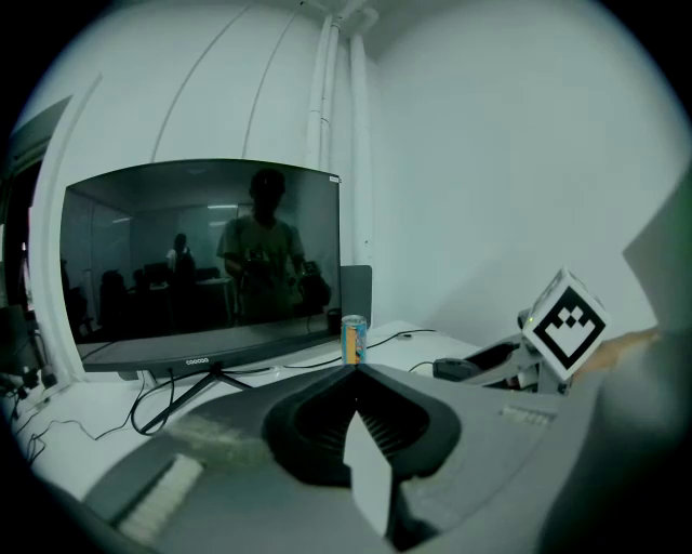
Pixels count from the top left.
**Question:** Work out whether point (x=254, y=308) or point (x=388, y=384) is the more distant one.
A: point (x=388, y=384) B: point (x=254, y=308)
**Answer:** B

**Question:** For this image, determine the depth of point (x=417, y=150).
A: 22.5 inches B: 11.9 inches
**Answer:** A

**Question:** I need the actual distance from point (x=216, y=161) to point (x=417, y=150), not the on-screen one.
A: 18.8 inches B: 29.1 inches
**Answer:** B

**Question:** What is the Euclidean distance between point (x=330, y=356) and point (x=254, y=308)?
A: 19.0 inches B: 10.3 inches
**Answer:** B

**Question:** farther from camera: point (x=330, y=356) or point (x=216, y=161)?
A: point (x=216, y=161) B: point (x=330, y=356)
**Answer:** B

